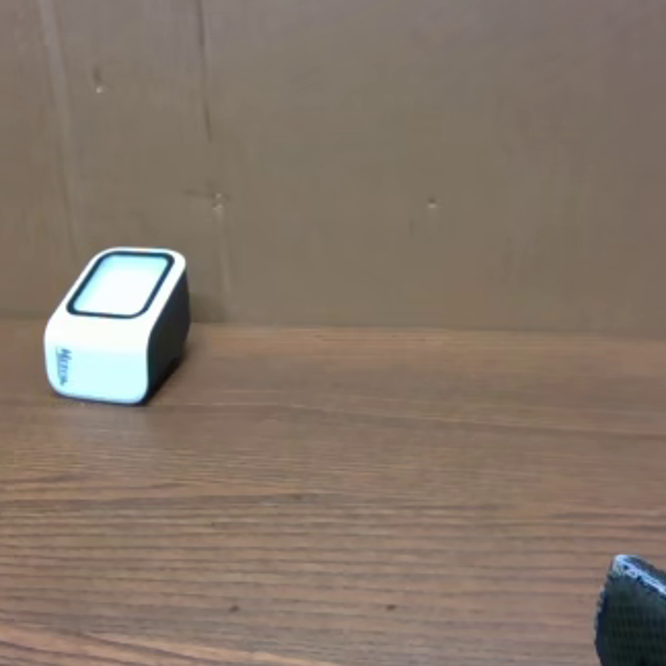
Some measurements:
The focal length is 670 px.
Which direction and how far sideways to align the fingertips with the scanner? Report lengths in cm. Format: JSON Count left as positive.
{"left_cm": 12}
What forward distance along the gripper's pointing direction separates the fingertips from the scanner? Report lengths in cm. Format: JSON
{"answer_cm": 39}
